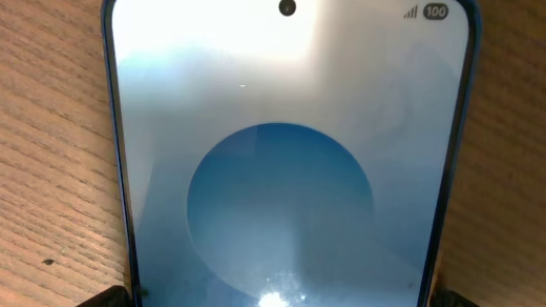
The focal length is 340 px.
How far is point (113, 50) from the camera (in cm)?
7.6
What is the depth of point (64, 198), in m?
0.090
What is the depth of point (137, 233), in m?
0.090
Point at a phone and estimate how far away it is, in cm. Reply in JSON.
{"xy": [288, 98], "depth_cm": 7.6}
